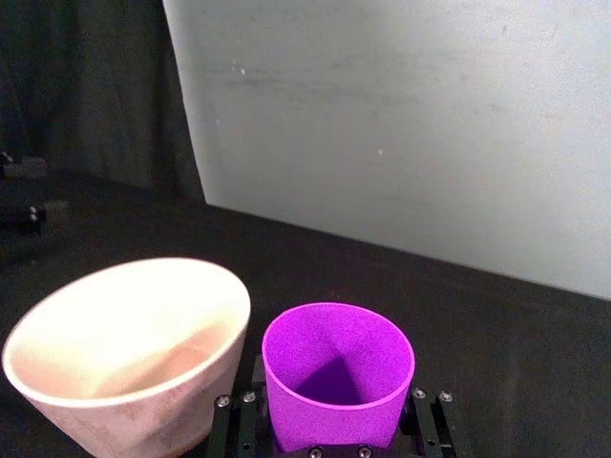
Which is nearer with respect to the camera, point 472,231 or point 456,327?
point 456,327

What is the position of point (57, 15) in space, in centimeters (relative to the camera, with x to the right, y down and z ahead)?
(-47.4, -41.1, 71.5)

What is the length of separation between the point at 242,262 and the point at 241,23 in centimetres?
57.4

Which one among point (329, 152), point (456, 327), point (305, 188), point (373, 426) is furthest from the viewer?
point (305, 188)

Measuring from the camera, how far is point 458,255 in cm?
73.0

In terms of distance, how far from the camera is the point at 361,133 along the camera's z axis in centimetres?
72.8

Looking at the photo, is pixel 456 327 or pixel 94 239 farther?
pixel 94 239

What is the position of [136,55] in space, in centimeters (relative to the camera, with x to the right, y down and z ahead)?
(-35.9, -37.1, 79.4)

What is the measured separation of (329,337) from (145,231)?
16.89 inches

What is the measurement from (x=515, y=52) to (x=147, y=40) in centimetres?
69.3

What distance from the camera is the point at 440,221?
721 millimetres

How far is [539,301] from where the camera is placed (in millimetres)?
354

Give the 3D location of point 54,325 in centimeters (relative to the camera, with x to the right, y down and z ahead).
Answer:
(-16.0, 6.2, 23.8)

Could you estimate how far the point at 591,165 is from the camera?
56.9 cm

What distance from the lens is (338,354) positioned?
158 millimetres

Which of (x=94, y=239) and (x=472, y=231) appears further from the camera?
(x=472, y=231)

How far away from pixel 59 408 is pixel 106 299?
109 mm

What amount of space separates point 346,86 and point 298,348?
0.65m

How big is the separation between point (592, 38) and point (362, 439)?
2.102ft

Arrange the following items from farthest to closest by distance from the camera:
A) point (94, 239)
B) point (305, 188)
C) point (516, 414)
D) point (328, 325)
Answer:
point (305, 188), point (94, 239), point (516, 414), point (328, 325)

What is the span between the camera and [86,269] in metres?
0.43

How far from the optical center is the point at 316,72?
72.6 cm

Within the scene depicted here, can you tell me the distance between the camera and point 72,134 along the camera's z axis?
80.6 cm
